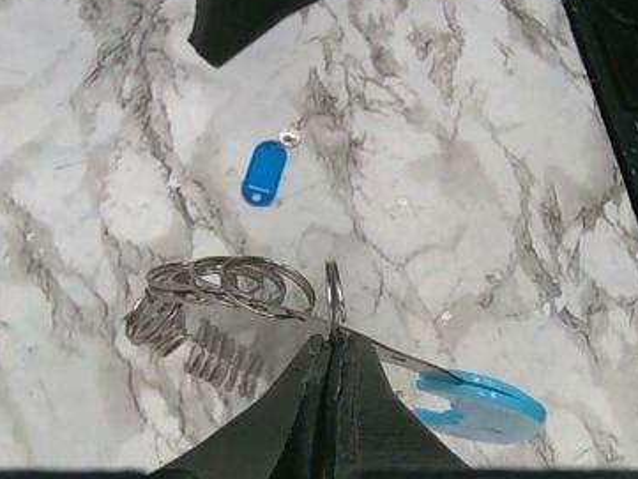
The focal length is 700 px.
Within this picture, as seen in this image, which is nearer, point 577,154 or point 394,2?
point 577,154

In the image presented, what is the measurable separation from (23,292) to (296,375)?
0.348 metres

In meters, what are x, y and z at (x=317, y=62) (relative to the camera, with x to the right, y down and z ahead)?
(-0.001, -0.126, 0.502)

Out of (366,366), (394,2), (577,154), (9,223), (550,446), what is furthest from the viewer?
(394,2)

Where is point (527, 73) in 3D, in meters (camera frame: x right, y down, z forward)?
(0.156, -0.124, 0.513)

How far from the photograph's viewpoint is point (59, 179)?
451 mm

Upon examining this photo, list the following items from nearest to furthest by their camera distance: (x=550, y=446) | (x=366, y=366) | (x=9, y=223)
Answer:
(x=366, y=366)
(x=550, y=446)
(x=9, y=223)

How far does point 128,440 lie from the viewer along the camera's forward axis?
1.280ft

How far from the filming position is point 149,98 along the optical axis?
479 mm

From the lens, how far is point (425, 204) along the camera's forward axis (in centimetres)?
46.3

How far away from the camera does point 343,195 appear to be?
0.461 metres

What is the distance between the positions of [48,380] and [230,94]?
0.719 feet

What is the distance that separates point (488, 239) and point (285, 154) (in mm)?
147

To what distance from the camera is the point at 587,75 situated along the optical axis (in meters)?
0.523

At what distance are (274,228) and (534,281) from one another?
0.173m

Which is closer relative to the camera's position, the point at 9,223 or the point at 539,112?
the point at 9,223

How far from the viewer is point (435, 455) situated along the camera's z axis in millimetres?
82

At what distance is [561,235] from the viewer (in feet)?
1.513

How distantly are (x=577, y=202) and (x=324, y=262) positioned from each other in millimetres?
184

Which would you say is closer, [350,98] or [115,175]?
[115,175]

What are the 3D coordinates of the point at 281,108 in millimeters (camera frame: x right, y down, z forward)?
(-25, -90, 484)

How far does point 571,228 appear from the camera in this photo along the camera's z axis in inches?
18.25

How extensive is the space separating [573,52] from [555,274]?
188 mm
